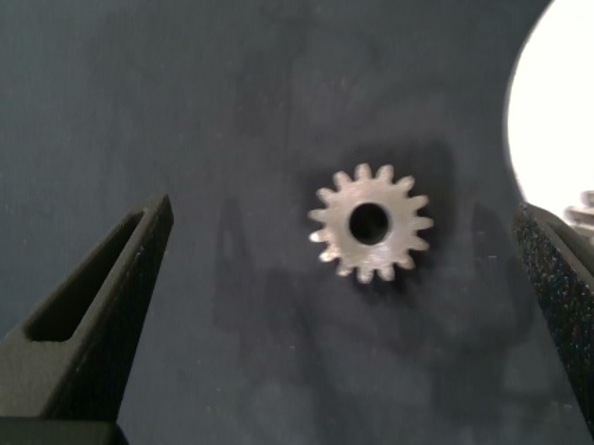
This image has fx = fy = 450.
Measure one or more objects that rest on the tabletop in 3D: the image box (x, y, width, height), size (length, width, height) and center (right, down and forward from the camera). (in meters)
small metal gear: [309, 164, 124, 120], [0.040, 0.040, 0.024], [0.027, -0.001, 0.170] m

